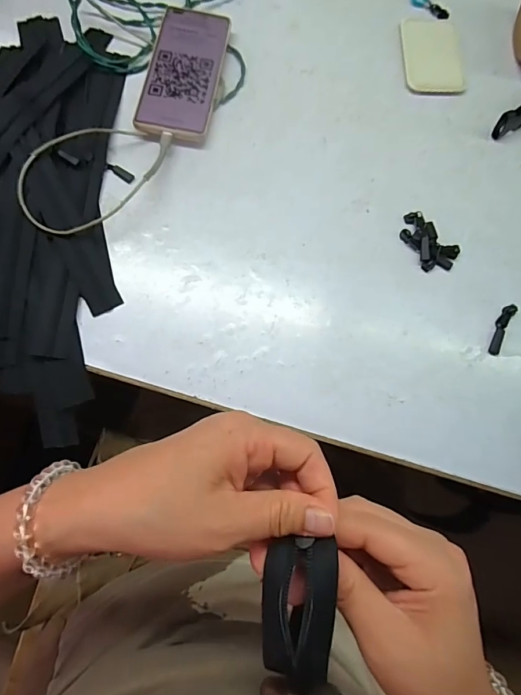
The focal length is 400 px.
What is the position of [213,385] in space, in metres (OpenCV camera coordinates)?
(-0.043, 0.034, 0.364)

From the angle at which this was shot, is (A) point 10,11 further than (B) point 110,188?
Yes

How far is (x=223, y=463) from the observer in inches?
7.75

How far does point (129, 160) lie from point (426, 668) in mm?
459

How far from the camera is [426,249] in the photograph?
391mm

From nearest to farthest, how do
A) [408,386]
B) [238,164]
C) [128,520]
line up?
[128,520]
[408,386]
[238,164]

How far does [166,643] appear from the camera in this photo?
0.297 m

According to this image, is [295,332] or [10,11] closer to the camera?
[295,332]

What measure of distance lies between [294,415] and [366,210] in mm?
223

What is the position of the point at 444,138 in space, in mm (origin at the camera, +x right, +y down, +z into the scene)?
(200, -229, 431)

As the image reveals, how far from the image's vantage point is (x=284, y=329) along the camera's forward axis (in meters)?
0.378

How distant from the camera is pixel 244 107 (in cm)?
42.8

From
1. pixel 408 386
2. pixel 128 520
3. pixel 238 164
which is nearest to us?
pixel 128 520

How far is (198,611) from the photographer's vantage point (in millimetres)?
313

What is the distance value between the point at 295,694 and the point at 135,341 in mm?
279

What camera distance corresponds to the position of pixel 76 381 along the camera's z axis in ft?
1.173

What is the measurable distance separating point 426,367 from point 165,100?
0.378 m

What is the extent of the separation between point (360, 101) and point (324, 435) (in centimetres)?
36.7

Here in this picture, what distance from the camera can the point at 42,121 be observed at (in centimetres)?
38.2

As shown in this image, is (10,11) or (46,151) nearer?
(46,151)

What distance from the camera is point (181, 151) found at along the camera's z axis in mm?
411

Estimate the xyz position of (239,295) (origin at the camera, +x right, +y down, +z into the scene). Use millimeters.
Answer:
(-20, -51, 384)

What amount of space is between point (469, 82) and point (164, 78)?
1.122 ft
